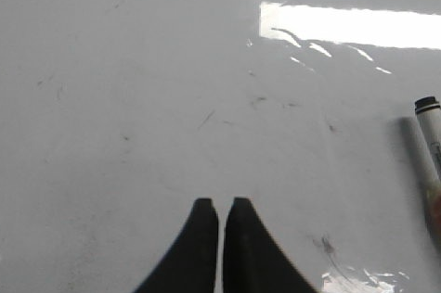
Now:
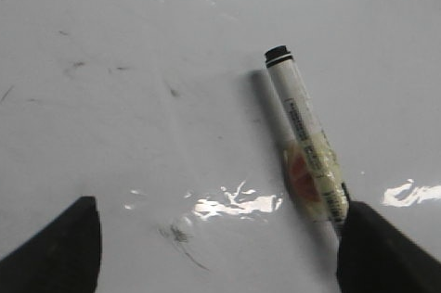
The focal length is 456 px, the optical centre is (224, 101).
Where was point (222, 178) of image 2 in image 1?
[367, 206]
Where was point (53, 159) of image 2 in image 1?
[236, 168]
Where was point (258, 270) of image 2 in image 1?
[396, 291]
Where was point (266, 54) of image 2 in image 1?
[416, 102]
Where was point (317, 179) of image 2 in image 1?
out of view
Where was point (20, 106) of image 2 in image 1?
[217, 125]
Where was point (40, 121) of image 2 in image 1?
[229, 138]
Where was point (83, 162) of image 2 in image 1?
[257, 174]
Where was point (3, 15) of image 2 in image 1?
[212, 59]
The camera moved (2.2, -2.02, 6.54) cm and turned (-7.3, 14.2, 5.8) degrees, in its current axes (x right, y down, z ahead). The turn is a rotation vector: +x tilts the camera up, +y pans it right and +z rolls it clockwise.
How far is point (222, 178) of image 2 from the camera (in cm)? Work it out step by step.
Match in image 1: (367, 206)
Lens distortion: small
Without the rotation = (367, 206) rotated by (7.3, -14.2, -5.8) degrees = (254, 134)
Parallax in y = 134 - 178 = -44 px
Pixels from centre = 134 - 101 = 33 px
Depth = (focal length · move down - pixels from centre · move ahead) / parallax = (456 · (-2.02) - 33 · 6.54) / (-44) = (-921.12 - 215.82) / (-44) = -1136.94 / (-44) = 25.8 cm
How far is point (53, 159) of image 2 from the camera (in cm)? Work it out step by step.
Match in image 1: (236, 168)
Lens distortion: small
Without the rotation = (236, 168) rotated by (7.3, -14.2, -5.8) degrees = (126, 114)
Parallax in x = 126 - 53 = 73 px
Pixels from centre = 126 - 224 = -98 px
Depth = (focal length · move right - pixels from centre · move ahead) / parallax = (456 · 2.2 - (-98) · 6.54) / 73 = (1003.2 - (-640.92)) / 73 = 1644.12 / 73 = 22.5 cm
